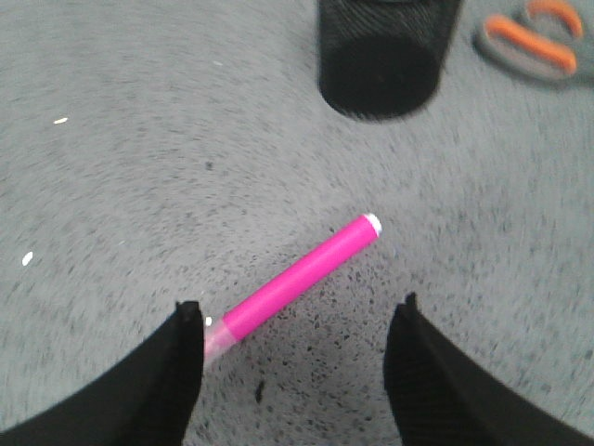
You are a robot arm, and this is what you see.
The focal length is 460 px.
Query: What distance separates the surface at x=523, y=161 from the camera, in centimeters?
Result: approx. 26.9 cm
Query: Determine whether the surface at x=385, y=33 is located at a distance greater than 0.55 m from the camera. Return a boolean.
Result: false
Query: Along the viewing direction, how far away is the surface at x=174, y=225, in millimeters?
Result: approx. 272 mm
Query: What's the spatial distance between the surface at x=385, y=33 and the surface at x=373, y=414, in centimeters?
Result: approx. 18.7 cm
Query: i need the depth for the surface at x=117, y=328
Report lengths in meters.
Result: approx. 0.246 m
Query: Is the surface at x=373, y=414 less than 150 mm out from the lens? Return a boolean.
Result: false
